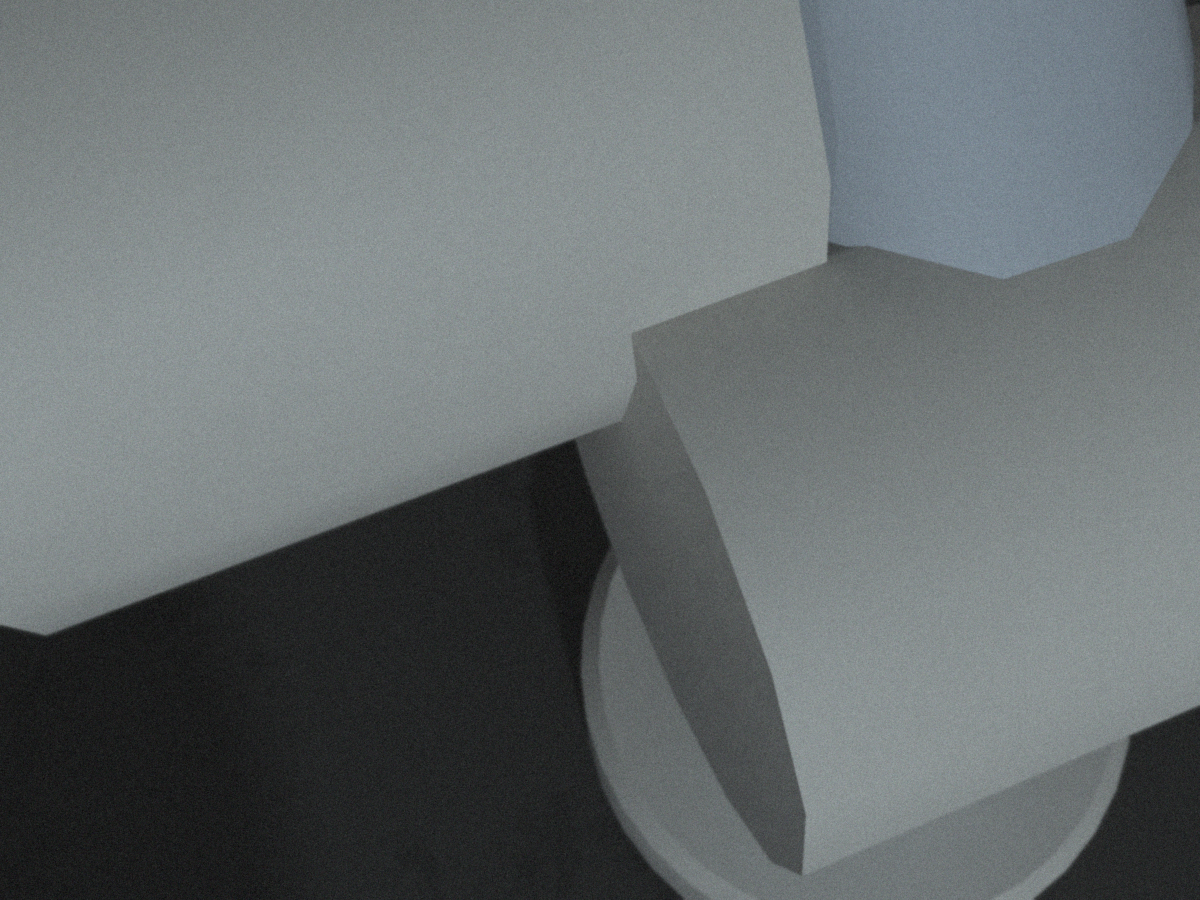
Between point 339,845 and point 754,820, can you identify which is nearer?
point 754,820

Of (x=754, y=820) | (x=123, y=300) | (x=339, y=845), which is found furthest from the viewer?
(x=339, y=845)

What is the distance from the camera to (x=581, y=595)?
34.9 centimetres

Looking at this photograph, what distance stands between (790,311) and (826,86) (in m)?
0.03

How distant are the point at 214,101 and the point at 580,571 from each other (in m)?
0.23

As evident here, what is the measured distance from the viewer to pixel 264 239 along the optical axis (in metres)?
0.13

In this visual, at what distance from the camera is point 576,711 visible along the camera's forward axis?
337mm

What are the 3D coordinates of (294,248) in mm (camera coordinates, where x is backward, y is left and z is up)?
(-134, 29, 19)

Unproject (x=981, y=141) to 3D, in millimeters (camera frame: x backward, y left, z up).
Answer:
(-152, -41, 33)

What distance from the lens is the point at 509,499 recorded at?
0.36 m

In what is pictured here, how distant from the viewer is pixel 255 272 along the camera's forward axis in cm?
13.4

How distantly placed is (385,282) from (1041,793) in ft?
0.69

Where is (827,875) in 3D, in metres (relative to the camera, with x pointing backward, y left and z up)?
(-0.287, -0.047, -0.087)

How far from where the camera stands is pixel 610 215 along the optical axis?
0.465 feet

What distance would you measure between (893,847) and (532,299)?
0.614 feet

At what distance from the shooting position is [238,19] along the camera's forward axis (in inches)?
5.09

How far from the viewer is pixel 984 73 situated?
0.491ft

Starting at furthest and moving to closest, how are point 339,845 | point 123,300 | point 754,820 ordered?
point 339,845, point 754,820, point 123,300

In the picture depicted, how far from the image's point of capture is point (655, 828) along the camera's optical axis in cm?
29.2

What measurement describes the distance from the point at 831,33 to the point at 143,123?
72 mm

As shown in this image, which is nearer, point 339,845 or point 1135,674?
point 1135,674

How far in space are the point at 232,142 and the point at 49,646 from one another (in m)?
0.25
